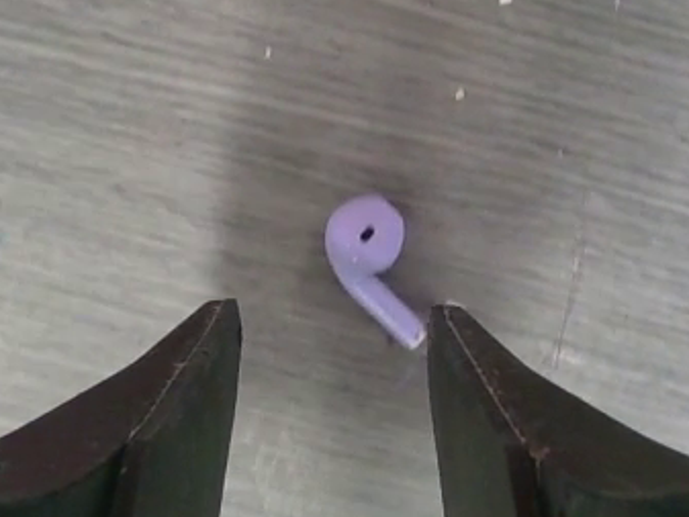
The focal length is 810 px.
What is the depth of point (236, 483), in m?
0.178
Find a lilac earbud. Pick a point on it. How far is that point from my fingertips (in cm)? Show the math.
Where the fingertips would meet: pixel (330, 322), depth ≈ 14.9 cm
Lilac earbud: pixel (364, 227), depth ≈ 16.5 cm
Forward = object depth - fingertip depth = 16.5 - 14.9 = 1.6 cm
Right of the fingertips ≈ 0.7 cm
Down from the fingertips ≈ -1.7 cm
Straight-line distance = sqrt(forward^2 + right^2 + down^2) = sqrt(1.6^2 + 0.7^2 + (-1.7)^2) = 2.4 cm
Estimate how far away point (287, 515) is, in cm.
17.8
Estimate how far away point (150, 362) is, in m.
0.112
